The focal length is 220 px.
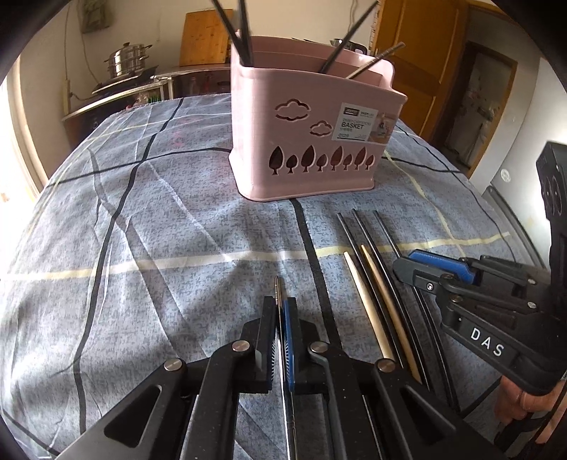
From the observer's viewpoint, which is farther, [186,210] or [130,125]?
[130,125]

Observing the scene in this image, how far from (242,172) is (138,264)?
115mm

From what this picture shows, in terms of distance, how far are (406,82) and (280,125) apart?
5.175 ft

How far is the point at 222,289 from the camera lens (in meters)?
0.127

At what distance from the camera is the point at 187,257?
138 millimetres

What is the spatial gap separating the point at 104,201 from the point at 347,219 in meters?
0.236

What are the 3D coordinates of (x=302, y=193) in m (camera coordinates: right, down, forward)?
(0.019, -0.048, 0.189)

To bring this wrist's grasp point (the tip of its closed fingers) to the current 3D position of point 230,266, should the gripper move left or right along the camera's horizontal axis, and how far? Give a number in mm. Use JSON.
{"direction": "left", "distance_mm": 32}

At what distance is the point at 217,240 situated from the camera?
149 millimetres

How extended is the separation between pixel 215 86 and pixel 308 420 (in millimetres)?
1565

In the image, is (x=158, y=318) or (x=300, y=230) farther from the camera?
(x=300, y=230)

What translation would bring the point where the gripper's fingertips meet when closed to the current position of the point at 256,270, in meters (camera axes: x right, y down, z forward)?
(-0.016, -0.020, 0.008)

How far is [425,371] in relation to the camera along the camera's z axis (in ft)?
0.341

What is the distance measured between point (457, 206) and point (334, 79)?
24.3 cm

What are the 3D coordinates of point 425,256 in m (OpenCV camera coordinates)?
(0.111, 0.006, 0.142)

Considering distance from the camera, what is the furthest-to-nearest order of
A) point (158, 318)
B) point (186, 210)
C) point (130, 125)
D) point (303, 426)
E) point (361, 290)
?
point (130, 125)
point (186, 210)
point (361, 290)
point (158, 318)
point (303, 426)

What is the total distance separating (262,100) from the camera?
0.118 m

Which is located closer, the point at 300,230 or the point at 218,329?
the point at 218,329

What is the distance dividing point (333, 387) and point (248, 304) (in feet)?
0.250

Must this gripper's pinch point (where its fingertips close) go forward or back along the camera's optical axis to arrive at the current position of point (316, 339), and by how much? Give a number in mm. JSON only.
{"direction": "back", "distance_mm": 43}

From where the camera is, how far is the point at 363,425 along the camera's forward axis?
0.136ft

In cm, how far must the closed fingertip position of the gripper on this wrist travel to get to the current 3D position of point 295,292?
1.2

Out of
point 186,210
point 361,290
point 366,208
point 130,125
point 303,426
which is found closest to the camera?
point 303,426

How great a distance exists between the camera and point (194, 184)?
185 mm

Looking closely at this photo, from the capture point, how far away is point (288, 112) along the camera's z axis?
13.0 cm

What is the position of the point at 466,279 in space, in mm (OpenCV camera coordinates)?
(129, 22, 109)

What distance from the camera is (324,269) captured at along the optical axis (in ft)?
0.476
